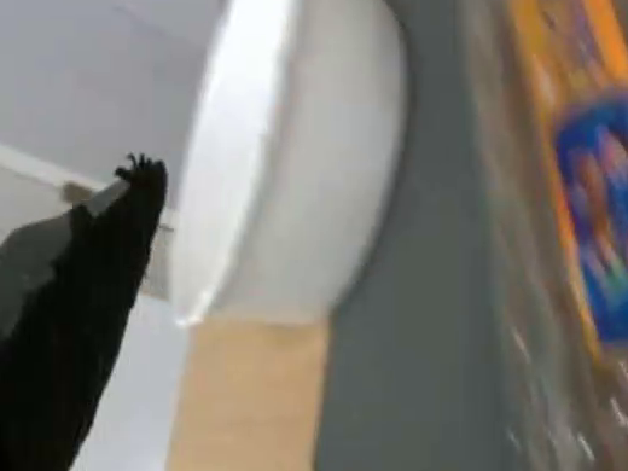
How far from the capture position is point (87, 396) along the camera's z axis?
98 mm

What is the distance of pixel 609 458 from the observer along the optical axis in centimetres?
19.7

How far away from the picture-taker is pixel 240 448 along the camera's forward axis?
20.38 inches

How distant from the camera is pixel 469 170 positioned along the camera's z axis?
11.72 inches

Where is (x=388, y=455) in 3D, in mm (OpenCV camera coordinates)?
(40, 88, 318)

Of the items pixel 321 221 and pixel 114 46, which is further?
pixel 114 46

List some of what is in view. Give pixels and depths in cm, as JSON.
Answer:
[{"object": "lid", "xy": [332, 132], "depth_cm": 33.1}]

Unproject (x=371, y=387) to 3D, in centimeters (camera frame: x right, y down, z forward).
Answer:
(3.4, 6.6, 34.5)

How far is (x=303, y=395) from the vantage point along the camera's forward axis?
1.401ft

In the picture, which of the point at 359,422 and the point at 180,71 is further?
the point at 180,71

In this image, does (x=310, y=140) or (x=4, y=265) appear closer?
(x=4, y=265)

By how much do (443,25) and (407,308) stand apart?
0.131 metres

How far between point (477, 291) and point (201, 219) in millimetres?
272

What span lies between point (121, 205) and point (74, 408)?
28 millimetres

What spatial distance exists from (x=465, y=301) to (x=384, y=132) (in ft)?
0.336

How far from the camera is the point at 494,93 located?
291mm

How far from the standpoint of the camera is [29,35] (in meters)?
1.081

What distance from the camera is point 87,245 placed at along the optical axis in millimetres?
97
